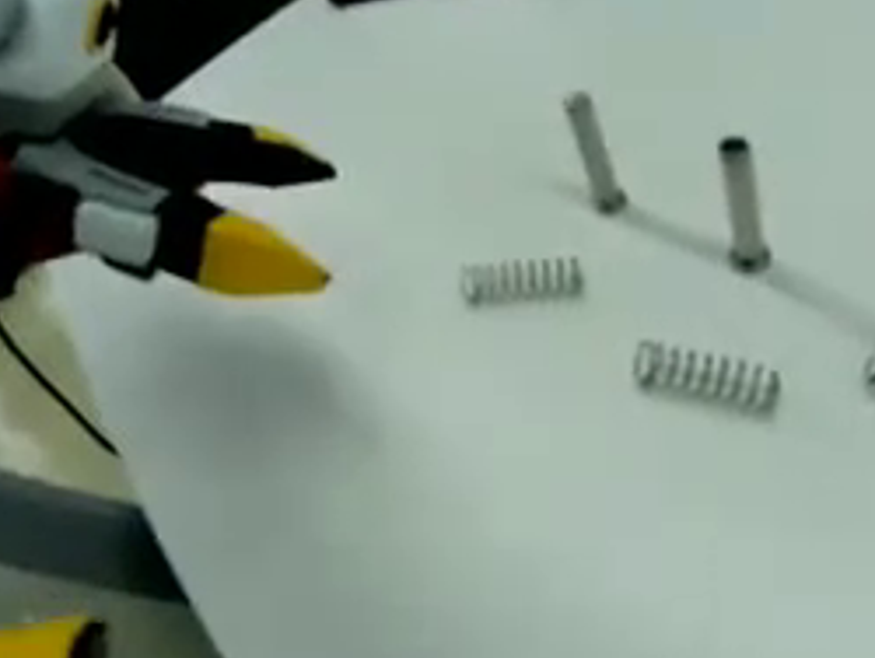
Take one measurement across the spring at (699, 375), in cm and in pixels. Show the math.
Physical size ≈ 5.2 cm
Endpoints: (634, 361), (778, 393)
Size in the image = √((778 − 634)² + (393 − 361)²) = 148 px
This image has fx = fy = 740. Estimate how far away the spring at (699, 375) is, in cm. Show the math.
Depth = focal length × physical size ÷ size in the image = 740 × 5.2 ÷ 148 = 26.0 cm
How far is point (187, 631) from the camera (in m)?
1.107
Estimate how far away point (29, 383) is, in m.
1.839
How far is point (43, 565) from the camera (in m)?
0.258
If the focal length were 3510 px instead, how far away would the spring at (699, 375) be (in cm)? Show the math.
Depth = focal length × physical size ÷ size in the image = 3510 × 5.2 ÷ 148 = 123.3 cm
